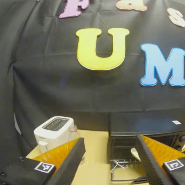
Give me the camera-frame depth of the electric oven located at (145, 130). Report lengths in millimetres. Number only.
384
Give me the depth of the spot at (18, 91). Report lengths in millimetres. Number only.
699
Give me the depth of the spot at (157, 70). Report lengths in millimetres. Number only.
635
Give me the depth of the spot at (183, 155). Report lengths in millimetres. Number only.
65
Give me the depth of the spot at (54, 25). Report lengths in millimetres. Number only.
660
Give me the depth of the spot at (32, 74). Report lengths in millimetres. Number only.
699
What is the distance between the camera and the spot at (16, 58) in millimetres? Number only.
664
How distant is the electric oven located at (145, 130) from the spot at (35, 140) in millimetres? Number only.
876
